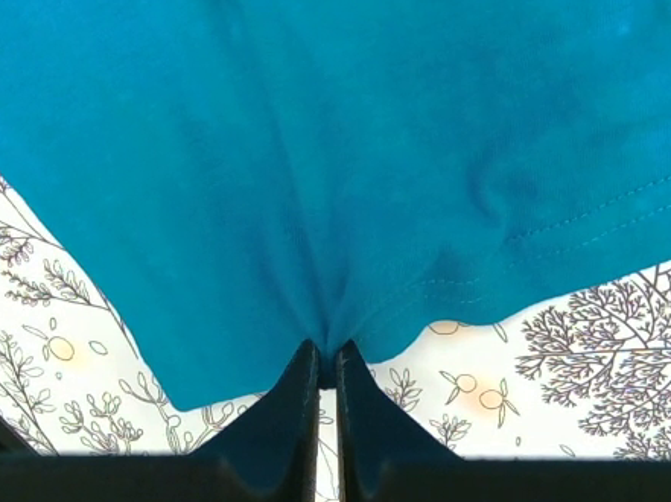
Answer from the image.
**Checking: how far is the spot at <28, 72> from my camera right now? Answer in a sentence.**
The camera sees the spot at <28, 72> at a depth of 0.153 meters.

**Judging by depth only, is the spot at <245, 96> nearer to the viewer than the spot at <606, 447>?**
yep

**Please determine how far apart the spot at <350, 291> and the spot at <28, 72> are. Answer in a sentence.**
The Euclidean distance from the spot at <350, 291> to the spot at <28, 72> measures 0.100 meters.

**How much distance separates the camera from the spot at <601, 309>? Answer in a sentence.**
The camera is separated from the spot at <601, 309> by 0.154 meters.

